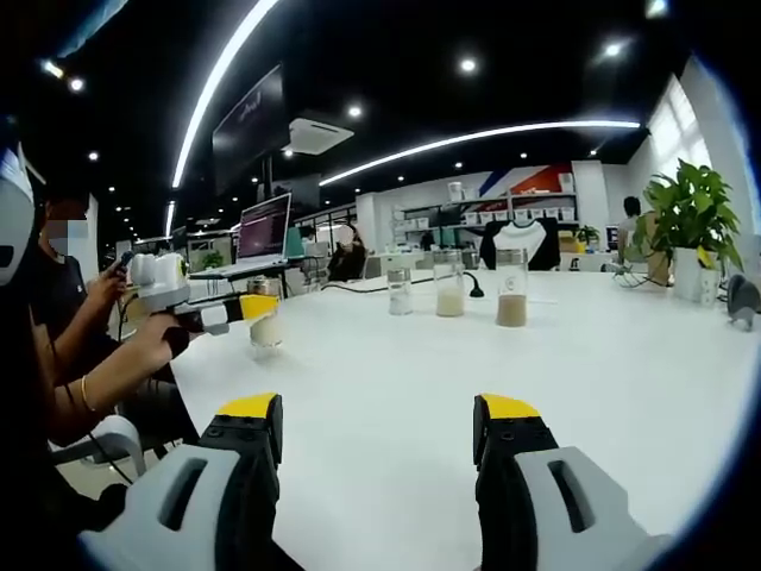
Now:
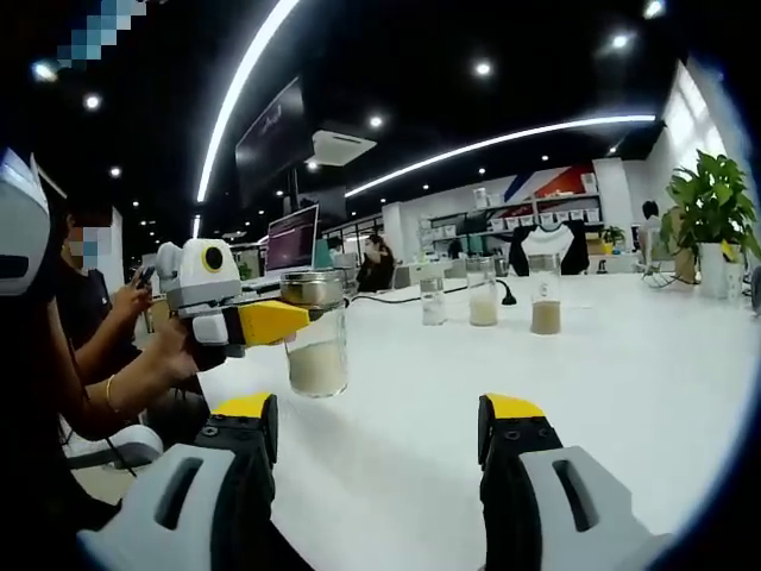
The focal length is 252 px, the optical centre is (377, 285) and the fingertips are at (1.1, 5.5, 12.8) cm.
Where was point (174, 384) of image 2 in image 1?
[149, 375]
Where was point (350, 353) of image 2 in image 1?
[317, 341]
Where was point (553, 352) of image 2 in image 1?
[520, 345]
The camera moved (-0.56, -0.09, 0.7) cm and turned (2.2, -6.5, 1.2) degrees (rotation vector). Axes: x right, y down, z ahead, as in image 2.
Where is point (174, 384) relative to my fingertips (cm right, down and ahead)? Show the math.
Same point in image 1: (149, 375)
Lens distortion: too large to triangulate
Estimated depth: about 18.5 cm
Right of the camera: about -21.5 cm
Down from the camera: about 10.5 cm
From the fingertips = (right, down, depth) - fingertips = (-21.5, 10.5, 18.5) - (1.1, 5.5, 12.8) = (-22.6, 5.0, 5.7) cm
Between the fingers? no
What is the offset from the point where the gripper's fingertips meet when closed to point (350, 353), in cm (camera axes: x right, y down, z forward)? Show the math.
Same point in image 1: (317, 341)
Lens distortion: small
Corrected for the turn = (317, 341) rotated by (-2.2, 6.5, -1.2) degrees = (347, 351)
Disparity in x = 347 - 350 = -3 px, too small to triangulate
Estimated depth: about 37.9 cm
Right of the camera: about -4.3 cm
Down from the camera: about 10.6 cm
From the fingertips = (right, down, depth) - fingertips = (-4.3, 10.6, 37.9) - (1.1, 5.5, 12.8) = (-5.4, 5.1, 25.1) cm
Between the fingers? no
